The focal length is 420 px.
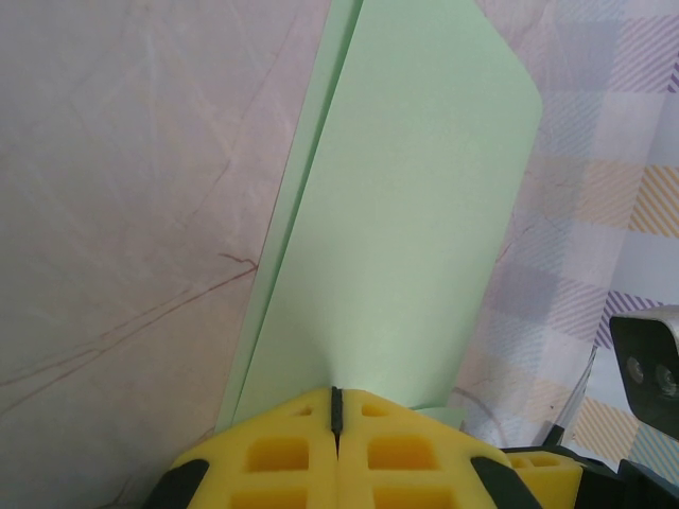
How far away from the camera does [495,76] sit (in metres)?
0.12

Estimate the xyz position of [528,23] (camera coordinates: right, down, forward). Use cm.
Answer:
(6.0, -7.2, 12.7)

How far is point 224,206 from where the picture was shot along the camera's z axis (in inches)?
2.40

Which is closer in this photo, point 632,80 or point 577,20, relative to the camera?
point 577,20

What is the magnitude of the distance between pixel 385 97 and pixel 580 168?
19.8 cm

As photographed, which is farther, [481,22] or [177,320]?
[481,22]

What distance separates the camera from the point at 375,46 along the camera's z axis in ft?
0.25

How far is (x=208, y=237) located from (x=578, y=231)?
0.922 ft

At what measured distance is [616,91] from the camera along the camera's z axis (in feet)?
0.84

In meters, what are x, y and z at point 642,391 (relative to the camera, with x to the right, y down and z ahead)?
(0.117, 0.051, 0.156)

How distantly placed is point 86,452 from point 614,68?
0.30 m

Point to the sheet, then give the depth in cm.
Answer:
(414, 202), 10.2 cm

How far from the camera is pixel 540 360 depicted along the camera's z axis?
28.7 centimetres

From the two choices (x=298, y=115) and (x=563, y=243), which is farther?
(x=563, y=243)

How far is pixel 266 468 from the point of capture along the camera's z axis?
7.2cm

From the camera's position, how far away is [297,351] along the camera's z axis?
0.270ft

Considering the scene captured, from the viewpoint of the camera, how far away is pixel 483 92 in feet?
0.38

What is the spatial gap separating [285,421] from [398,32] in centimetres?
7.7
